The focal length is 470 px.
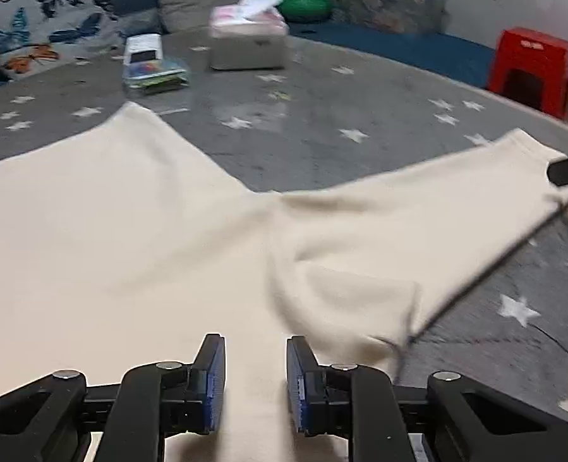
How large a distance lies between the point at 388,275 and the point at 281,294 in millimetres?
55

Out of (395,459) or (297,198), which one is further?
(297,198)

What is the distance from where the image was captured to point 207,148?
1.154 feet

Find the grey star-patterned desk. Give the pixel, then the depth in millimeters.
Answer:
(317, 110), 415 millimeters

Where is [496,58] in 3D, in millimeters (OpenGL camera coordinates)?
(860, 686, -1659)

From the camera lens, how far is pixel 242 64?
51.5 centimetres

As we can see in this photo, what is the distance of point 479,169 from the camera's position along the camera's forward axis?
314mm

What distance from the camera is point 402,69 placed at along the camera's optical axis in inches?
21.10

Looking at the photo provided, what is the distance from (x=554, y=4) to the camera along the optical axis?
1.62 metres

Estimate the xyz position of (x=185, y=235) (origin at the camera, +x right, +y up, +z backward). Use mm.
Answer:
(-53, -2, -249)

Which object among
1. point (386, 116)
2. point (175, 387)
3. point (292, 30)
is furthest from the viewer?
point (292, 30)

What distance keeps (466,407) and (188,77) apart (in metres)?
0.48

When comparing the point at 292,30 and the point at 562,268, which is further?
the point at 292,30

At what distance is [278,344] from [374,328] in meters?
0.04

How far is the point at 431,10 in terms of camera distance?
195.4cm

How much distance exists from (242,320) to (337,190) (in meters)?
0.10

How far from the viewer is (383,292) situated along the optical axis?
0.20 meters

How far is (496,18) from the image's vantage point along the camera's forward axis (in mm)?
1863
